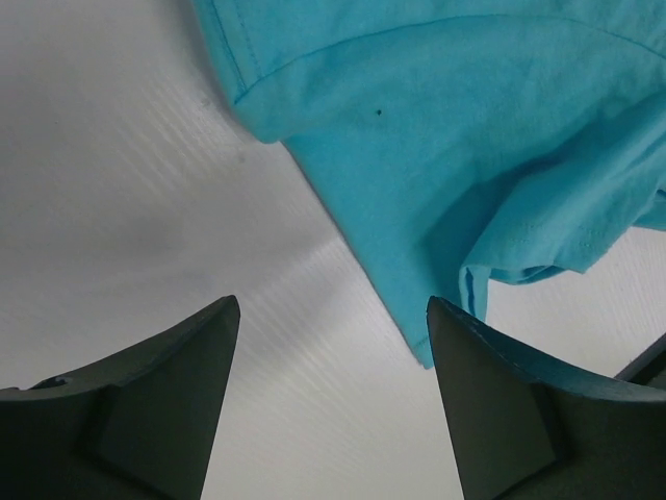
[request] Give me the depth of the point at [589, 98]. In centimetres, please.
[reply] Approx. 18 centimetres.
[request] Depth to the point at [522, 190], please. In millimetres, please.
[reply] Approx. 183 millimetres.
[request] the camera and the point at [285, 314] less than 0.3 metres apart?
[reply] Yes.
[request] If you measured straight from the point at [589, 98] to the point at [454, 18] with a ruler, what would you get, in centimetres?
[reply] Approx. 8 centimetres.
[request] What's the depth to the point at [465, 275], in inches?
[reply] Approx. 8 inches.
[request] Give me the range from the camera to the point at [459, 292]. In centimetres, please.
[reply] Approx. 21 centimetres.
